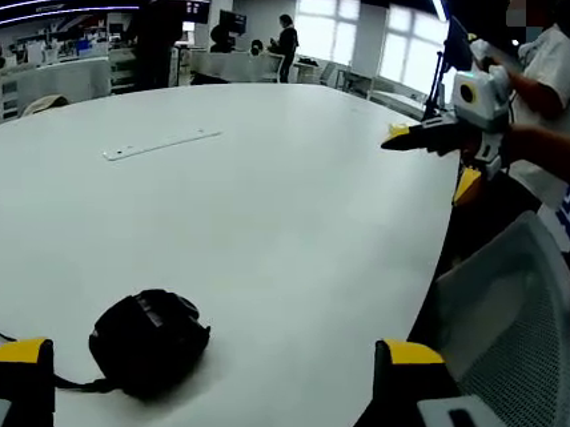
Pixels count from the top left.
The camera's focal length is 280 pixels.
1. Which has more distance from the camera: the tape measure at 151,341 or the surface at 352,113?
The surface at 352,113 is the farther one.
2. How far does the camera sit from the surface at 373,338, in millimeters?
The surface at 373,338 sits about 286 millimeters away.
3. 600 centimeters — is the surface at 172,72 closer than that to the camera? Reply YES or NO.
YES
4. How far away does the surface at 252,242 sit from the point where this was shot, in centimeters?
The surface at 252,242 sits about 37.4 centimeters away.
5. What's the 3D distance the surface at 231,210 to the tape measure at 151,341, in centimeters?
Straight line: 28.3 centimeters.
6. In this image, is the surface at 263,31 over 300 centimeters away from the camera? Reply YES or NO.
YES
